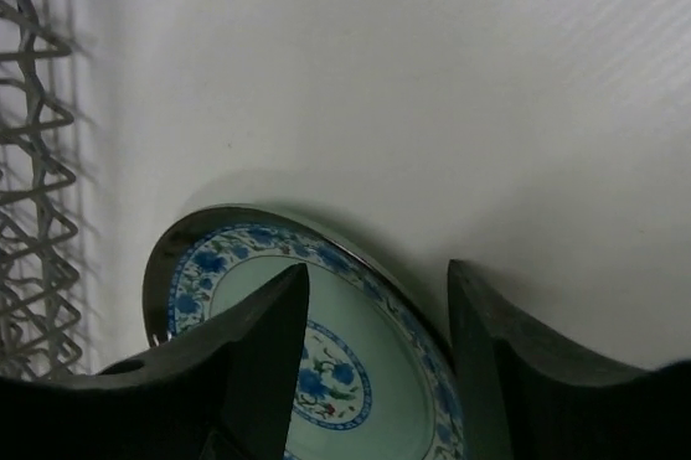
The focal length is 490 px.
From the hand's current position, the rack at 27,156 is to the left.
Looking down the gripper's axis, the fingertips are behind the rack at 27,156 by 8.4 cm.
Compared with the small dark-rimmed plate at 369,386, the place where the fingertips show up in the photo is higher.
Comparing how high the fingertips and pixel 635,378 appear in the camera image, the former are higher.
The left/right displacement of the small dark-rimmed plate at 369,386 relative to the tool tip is 0.4 cm left.
